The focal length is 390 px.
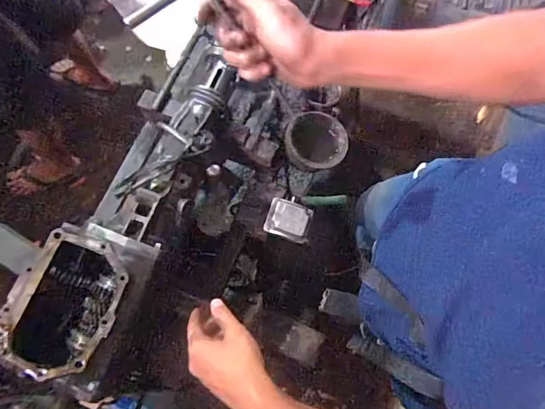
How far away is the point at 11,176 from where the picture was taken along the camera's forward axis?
4.808 ft

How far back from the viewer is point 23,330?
603 mm

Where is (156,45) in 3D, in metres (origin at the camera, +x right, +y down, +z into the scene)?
(-0.471, -0.653, 1.602)

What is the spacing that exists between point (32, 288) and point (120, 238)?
0.140 metres

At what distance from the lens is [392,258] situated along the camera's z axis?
1.645 feet

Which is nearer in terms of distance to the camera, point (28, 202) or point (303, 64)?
point (303, 64)

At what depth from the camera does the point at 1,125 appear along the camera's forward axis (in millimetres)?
1433

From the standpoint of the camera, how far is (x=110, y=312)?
0.593m

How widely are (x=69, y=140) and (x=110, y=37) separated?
0.443 m

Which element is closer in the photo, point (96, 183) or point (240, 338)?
point (240, 338)

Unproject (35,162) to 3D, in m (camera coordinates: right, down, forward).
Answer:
(-0.878, -0.160, 1.500)

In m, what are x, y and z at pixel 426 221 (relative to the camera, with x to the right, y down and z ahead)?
(0.201, 0.022, 0.504)

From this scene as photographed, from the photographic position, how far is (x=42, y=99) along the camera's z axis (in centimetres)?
146.7

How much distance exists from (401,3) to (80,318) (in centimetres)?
128.0

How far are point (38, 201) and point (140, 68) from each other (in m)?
0.647

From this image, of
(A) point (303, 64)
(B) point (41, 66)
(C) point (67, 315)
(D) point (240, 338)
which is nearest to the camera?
(A) point (303, 64)

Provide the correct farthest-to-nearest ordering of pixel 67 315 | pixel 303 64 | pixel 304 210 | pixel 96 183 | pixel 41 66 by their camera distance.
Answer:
pixel 96 183, pixel 41 66, pixel 304 210, pixel 67 315, pixel 303 64

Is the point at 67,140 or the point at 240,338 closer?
the point at 240,338

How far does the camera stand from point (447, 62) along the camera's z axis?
1.155ft

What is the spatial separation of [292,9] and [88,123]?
143.0 cm

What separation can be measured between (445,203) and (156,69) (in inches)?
56.21

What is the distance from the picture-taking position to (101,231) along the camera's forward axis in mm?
626

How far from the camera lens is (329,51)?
1.142 feet
